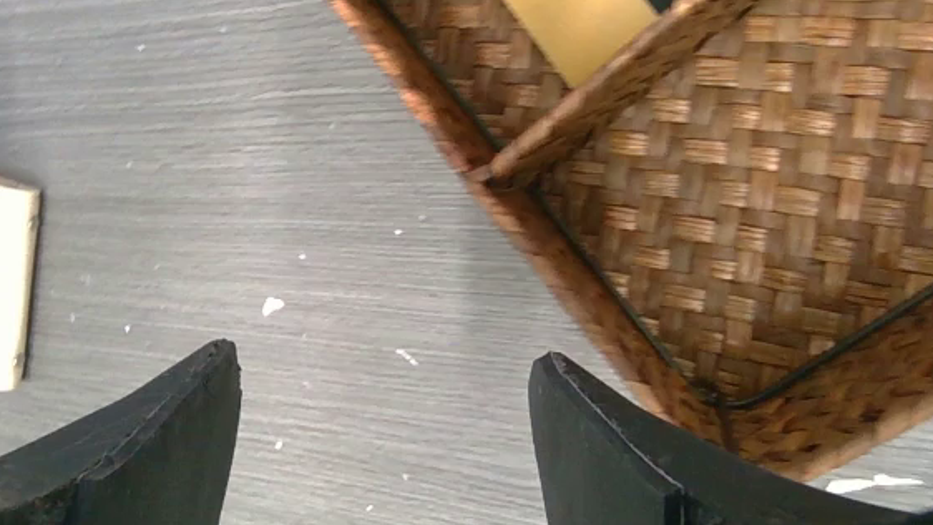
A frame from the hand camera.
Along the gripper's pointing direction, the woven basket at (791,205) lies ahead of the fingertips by 8.7 centimeters.
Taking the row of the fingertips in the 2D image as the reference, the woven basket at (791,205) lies above it.
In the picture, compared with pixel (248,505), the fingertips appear higher.
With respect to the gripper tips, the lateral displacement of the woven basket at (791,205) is 13.2 centimeters right.
